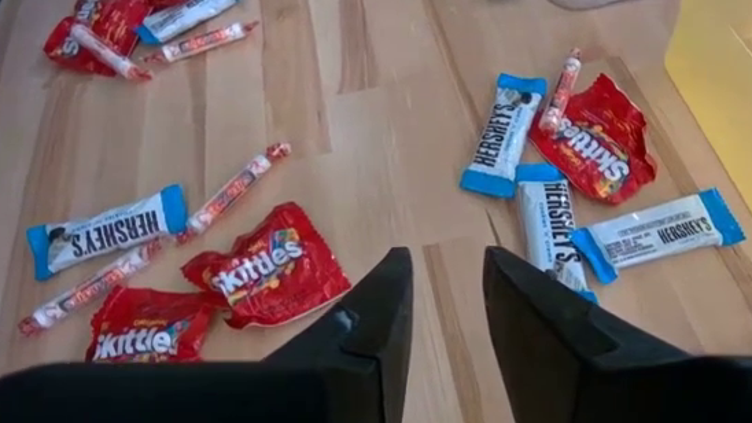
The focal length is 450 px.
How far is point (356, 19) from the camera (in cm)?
36.1
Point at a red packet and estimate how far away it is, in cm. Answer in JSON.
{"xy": [276, 278], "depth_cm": 25.0}
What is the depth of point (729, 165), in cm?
27.4
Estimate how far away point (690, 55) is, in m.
0.286
